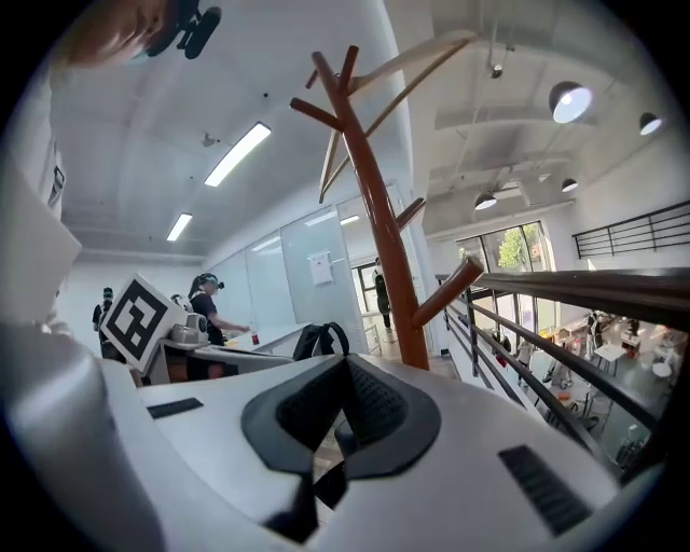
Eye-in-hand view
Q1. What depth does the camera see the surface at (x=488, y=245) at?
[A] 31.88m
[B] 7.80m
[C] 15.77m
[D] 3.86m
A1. D

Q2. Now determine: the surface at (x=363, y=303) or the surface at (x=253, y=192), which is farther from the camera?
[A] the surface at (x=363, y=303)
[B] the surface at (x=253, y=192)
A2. A

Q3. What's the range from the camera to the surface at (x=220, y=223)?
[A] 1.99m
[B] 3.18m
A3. B

